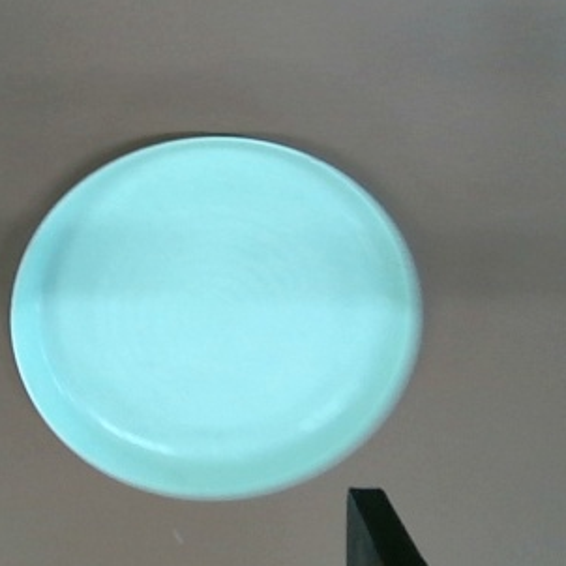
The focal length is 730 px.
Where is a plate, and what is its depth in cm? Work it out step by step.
Pixel: (216, 308)
Edges: (12, 317), (420, 317)
Apparent span = 420 - 12 = 408 px
Real span ≈ 19.4 cm
Depth = focal length × real span / apparent span = 730 × 19.4 / 408 = 34.7 cm
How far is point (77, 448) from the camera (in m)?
0.36
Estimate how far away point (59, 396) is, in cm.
35.9
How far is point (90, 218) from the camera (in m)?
0.33
